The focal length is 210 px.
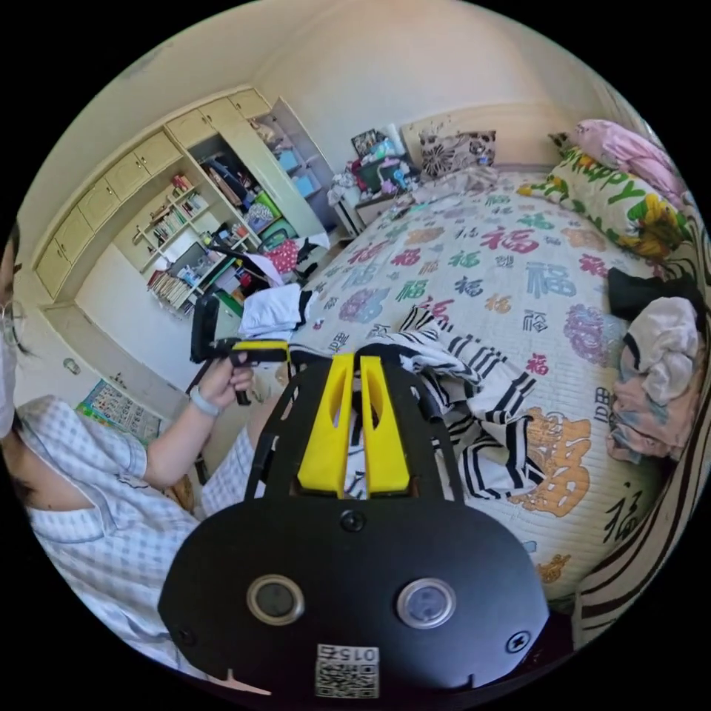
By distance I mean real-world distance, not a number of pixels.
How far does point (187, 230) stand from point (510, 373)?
3.497 m

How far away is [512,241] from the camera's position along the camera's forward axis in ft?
1.778

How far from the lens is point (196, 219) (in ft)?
6.422

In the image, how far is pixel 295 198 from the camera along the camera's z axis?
7.546ft

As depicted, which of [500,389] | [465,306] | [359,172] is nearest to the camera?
[500,389]

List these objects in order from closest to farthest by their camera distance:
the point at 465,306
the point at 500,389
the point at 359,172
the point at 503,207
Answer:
the point at 500,389 < the point at 465,306 < the point at 503,207 < the point at 359,172

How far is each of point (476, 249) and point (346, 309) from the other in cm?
53.0

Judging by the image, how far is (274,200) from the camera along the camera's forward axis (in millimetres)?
2120

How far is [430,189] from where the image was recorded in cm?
115.0

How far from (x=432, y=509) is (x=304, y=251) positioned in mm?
1641

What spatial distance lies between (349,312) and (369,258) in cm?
37.2

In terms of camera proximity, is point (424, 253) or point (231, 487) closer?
point (231, 487)

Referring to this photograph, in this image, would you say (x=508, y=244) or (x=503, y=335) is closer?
(x=503, y=335)

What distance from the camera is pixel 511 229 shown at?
58.3 cm

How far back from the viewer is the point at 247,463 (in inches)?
14.50

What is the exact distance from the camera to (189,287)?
191.3 cm

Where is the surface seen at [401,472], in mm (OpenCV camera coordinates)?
(16, 36, 61)

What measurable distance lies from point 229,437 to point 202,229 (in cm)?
271.0

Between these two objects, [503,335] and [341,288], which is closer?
[503,335]

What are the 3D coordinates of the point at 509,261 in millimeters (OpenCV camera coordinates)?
(488, -309, 499)

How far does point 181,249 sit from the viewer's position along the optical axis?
6.519ft

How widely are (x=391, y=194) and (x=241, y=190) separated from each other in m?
1.877

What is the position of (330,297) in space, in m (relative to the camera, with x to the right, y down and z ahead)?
(-0.098, -0.275, 0.885)
